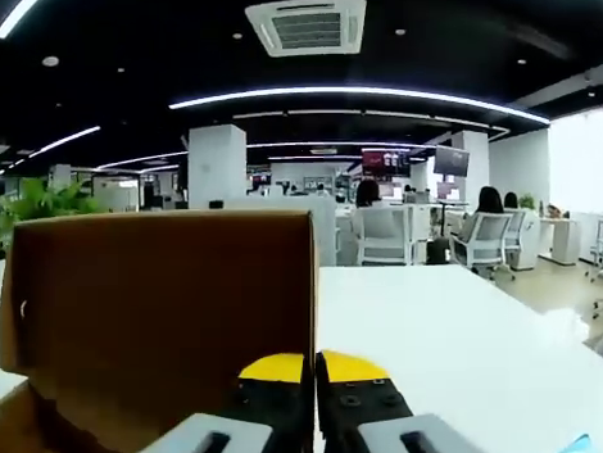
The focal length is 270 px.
1. checking depth order, the raised lid at pixel (x=161, y=302) or the spot at (x=353, y=82) nearer the camera?
the raised lid at pixel (x=161, y=302)
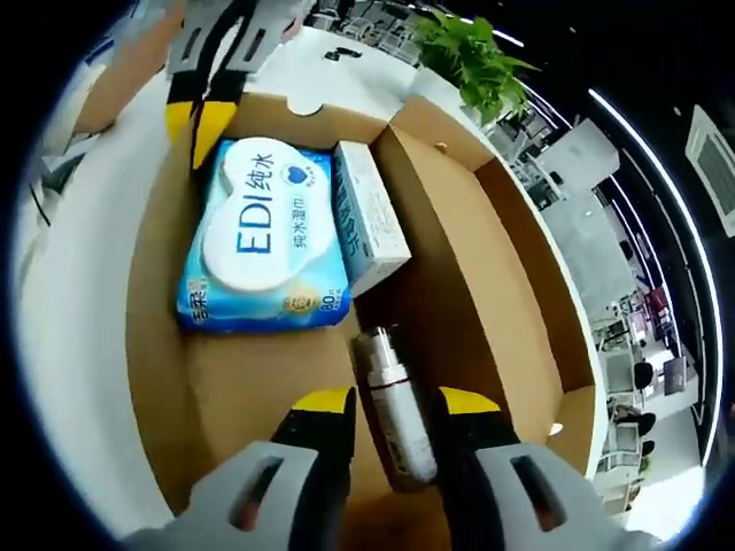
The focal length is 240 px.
2. checking depth order, the open shoe box at pixel (x=523, y=287) or the metal bottle at pixel (x=393, y=404) nearer the camera?
the metal bottle
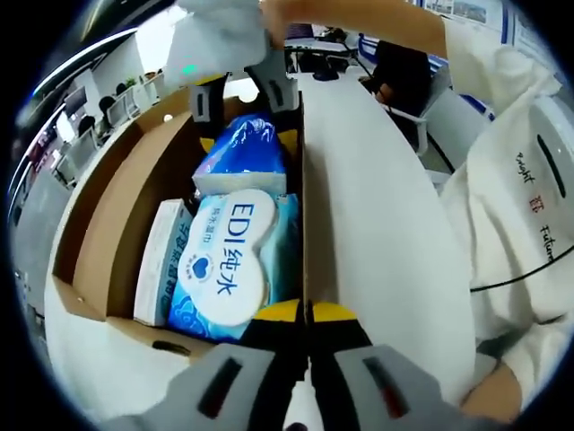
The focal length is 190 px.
3. checking depth order, the spot at (x=458, y=269) or the spot at (x=329, y=73) nearer the camera?
the spot at (x=458, y=269)
